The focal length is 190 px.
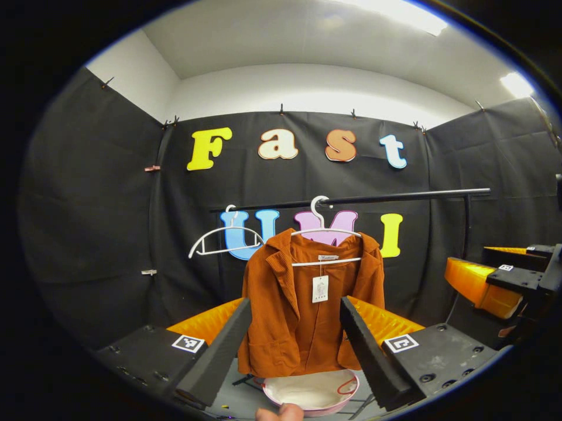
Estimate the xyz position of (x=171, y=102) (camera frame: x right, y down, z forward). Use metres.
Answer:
(-1.008, -1.102, 1.191)

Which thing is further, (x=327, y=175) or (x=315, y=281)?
(x=327, y=175)

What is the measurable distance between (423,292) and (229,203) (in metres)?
1.48

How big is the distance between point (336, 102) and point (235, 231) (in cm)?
127.5

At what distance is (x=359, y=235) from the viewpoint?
486mm

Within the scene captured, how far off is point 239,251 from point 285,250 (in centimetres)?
63.7

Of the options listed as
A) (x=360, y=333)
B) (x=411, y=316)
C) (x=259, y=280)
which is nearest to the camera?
(x=360, y=333)

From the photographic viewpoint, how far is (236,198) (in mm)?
1060

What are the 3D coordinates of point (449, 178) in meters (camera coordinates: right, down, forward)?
(1.042, -0.238, 0.798)

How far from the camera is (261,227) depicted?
103.7cm

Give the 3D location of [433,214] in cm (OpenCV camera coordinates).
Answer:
(102.0, 2.3, 95.3)

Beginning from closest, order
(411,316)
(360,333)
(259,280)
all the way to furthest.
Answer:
(360,333) < (259,280) < (411,316)

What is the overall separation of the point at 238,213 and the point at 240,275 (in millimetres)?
408

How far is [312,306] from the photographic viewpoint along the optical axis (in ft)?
1.58

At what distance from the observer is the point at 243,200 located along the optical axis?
106.0 cm

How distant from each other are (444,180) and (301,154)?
957mm

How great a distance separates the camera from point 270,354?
0.39 metres

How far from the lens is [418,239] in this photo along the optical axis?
0.97 m

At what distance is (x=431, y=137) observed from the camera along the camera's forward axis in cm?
93.5

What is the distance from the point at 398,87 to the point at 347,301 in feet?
6.63

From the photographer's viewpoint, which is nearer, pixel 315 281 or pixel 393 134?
pixel 315 281

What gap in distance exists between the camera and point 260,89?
1182 mm

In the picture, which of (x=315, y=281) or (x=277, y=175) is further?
(x=277, y=175)
